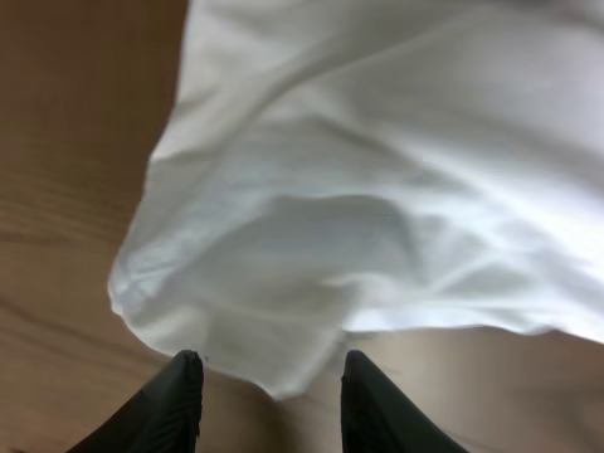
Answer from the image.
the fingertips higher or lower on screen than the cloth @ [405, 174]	lower
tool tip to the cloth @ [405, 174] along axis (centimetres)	9.5
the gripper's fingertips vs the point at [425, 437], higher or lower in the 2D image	higher
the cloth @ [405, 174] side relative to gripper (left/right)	right
